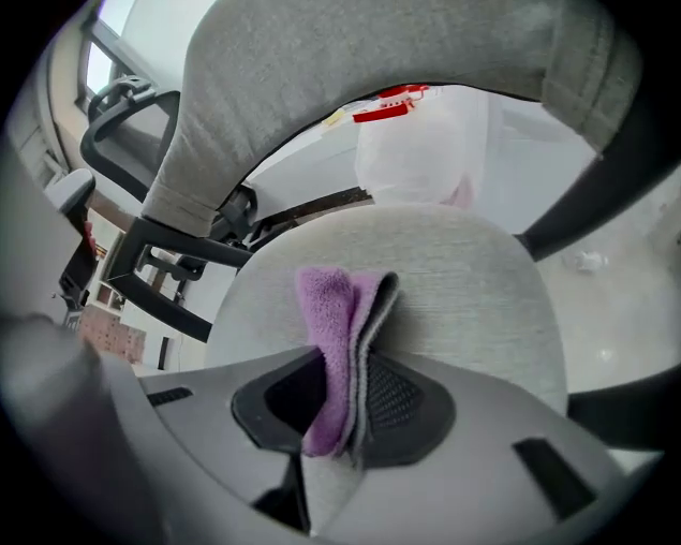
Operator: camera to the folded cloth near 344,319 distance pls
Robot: Around 99 millimetres.
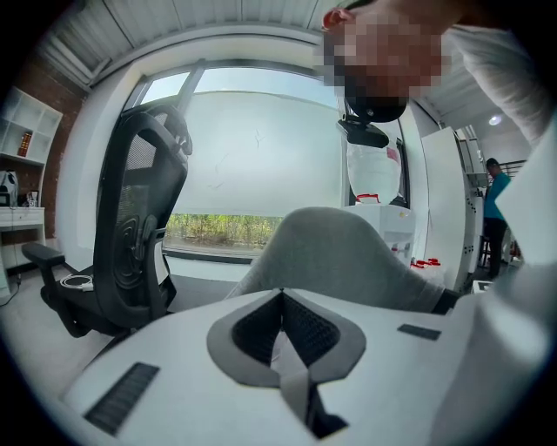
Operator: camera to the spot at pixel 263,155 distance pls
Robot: Around 1020 millimetres.
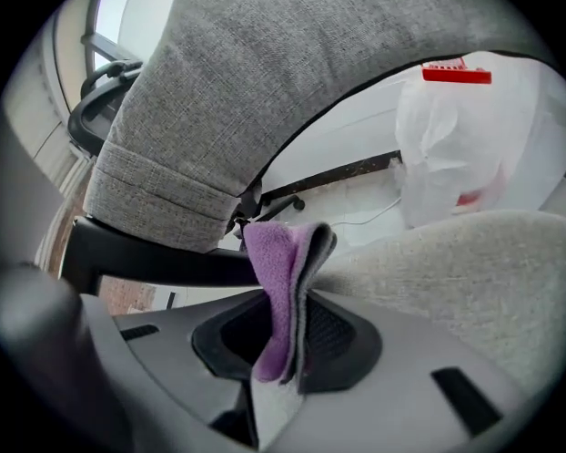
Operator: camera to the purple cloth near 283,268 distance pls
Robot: Around 95 millimetres.
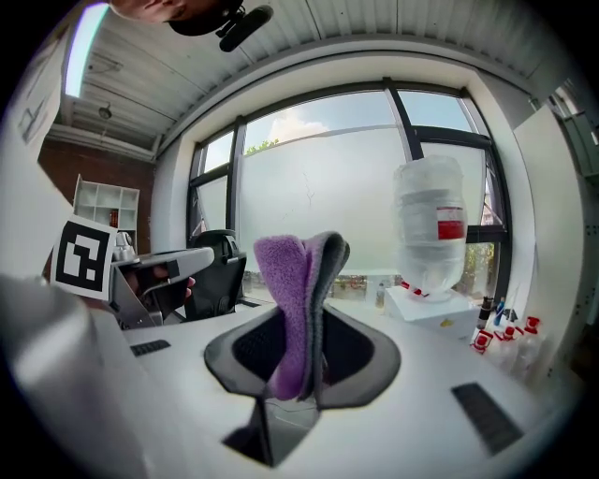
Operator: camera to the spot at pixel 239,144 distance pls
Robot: Around 1384 millimetres.
